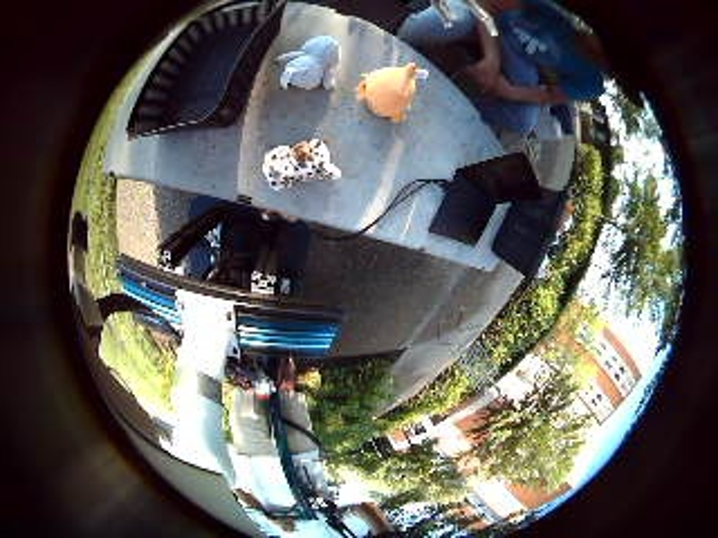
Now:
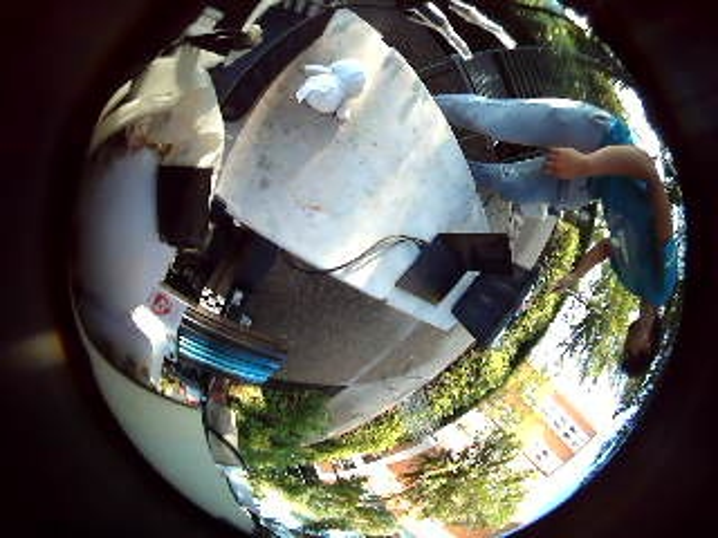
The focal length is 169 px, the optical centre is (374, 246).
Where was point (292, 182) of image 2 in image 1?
hidden
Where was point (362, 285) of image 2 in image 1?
[397, 239]
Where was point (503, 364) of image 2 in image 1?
[553, 302]
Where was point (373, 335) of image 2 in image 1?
[420, 292]
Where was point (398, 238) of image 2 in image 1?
[419, 183]
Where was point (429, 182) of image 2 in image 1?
[433, 122]
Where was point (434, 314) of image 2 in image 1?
[475, 256]
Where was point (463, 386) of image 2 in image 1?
[517, 331]
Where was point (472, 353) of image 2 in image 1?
[520, 294]
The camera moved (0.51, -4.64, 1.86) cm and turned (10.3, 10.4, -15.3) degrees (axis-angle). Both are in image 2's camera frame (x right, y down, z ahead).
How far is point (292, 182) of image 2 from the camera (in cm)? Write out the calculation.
Same point in image 1: hidden, so can't triangulate
Depth ~ 34.0 cm
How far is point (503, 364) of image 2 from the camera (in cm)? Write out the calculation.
Same point in image 1: (553, 302)
Lens distortion: too large to triangulate
Depth ~ 260.4 cm
